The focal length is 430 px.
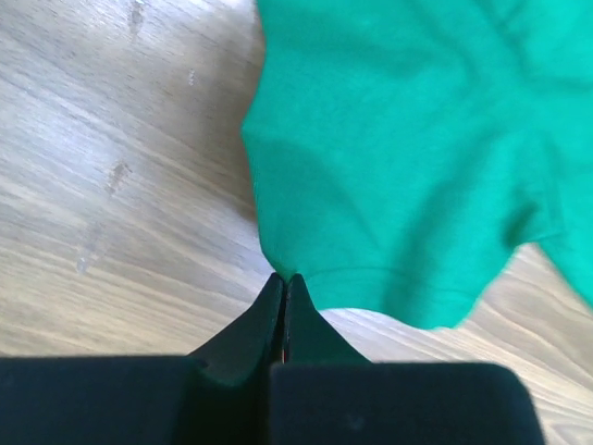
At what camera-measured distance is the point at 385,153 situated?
0.630ft

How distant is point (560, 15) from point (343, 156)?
112mm

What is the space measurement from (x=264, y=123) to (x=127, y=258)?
0.083 meters

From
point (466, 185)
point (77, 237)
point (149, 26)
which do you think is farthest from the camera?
point (466, 185)

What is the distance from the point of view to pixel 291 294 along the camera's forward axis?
0.396 ft

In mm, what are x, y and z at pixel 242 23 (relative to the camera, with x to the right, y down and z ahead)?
(-20, -75, 161)

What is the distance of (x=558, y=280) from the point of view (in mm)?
244

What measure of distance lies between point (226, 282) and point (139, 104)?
8.6cm

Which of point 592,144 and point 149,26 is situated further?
point 592,144

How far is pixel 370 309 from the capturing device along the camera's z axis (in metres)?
0.221

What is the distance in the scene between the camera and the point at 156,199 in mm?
179

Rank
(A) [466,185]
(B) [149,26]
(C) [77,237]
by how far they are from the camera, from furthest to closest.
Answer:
1. (A) [466,185]
2. (C) [77,237]
3. (B) [149,26]

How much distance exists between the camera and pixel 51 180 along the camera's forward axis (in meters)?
0.168

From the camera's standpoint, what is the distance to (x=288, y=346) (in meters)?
0.085

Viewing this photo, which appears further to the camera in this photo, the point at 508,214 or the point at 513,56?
the point at 508,214

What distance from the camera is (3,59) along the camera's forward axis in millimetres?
150

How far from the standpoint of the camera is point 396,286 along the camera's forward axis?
0.718ft

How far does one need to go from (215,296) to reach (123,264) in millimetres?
44

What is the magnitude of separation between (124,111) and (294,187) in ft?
0.243

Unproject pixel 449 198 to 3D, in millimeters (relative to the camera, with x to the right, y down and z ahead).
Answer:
(74, -12, 204)

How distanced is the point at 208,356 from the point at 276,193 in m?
0.115

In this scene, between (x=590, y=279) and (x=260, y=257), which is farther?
(x=590, y=279)

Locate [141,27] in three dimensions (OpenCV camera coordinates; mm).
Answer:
(-56, -70, 155)
